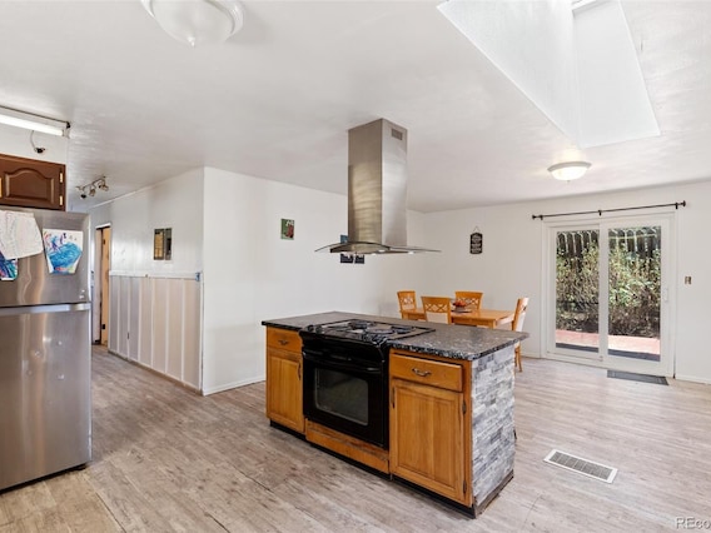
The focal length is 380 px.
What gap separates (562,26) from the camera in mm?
2731

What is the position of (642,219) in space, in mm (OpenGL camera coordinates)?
(3760, 614, -4962)

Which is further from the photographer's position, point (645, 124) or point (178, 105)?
point (645, 124)

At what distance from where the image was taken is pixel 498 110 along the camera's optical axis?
2.55 metres

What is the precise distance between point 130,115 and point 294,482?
8.91 ft

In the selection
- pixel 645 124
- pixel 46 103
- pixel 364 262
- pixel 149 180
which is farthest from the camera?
pixel 364 262

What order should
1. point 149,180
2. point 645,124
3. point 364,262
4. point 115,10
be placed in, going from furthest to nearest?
1. point 364,262
2. point 149,180
3. point 645,124
4. point 115,10

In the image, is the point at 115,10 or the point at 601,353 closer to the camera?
the point at 115,10

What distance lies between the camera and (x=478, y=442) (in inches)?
81.2

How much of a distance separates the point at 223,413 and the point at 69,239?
1.95 m

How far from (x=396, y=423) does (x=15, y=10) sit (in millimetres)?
2721

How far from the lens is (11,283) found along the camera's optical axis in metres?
2.30

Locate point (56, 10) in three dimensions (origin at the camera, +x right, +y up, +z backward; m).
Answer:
(-1.26, 1.08, -1.59)

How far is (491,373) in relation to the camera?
2205 mm

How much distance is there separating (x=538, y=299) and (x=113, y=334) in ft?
21.3

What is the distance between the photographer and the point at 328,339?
8.68 feet

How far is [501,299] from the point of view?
6160 mm

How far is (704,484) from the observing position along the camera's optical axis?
238 centimetres

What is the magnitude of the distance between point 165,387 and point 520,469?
3647mm

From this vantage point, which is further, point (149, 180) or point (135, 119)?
point (149, 180)

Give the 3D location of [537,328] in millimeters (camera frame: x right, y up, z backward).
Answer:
(2779, -947, -5785)

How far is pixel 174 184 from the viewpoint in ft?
14.6

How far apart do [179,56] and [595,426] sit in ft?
13.3
